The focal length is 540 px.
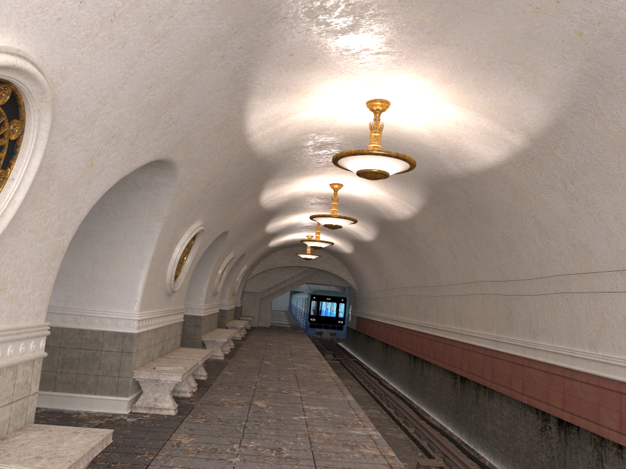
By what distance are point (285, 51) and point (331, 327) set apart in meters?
24.2

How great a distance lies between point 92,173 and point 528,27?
3626 mm

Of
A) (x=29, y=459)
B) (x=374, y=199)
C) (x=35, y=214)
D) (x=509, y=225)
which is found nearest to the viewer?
(x=29, y=459)

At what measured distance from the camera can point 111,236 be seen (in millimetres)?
6712

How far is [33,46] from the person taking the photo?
2.66 m

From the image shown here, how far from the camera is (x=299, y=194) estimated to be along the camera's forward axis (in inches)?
480

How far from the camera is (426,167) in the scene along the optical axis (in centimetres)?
855

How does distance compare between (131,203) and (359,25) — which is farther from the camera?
(131,203)

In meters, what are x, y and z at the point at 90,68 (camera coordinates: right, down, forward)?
(-1.31, -0.98, 3.20)

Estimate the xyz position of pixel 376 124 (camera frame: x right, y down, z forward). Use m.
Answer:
(0.76, -1.33, 6.54)

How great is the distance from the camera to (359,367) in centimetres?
2039

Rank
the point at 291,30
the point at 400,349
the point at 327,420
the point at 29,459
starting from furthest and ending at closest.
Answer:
the point at 400,349, the point at 327,420, the point at 291,30, the point at 29,459

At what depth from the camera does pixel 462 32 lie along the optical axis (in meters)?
4.72

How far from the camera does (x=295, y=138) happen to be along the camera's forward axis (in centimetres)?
767

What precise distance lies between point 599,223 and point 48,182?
17.9ft

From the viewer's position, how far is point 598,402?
6.38 m

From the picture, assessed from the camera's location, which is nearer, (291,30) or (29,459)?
(29,459)

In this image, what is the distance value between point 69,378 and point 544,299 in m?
6.42

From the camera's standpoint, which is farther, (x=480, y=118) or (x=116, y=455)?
(x=480, y=118)

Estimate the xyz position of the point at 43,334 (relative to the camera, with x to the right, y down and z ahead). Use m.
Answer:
(-1.99, 0.74, 4.01)

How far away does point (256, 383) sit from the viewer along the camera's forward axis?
31.7 ft

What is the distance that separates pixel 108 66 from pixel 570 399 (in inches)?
262

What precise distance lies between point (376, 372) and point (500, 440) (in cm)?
1149
